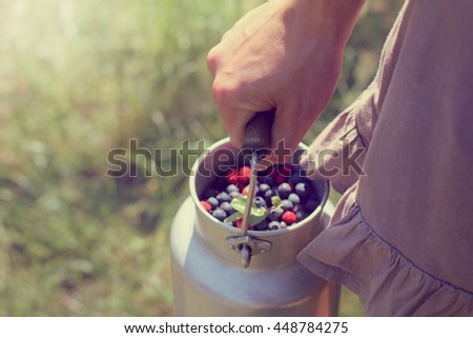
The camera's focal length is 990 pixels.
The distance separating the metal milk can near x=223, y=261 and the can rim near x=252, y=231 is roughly 64 millimeters.
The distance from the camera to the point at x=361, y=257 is 788 millimeters.
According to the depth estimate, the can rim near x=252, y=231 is 819 millimeters from the camera.
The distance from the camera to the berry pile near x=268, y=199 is 880 millimeters.
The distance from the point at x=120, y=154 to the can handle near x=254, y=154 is 521 millimeters.
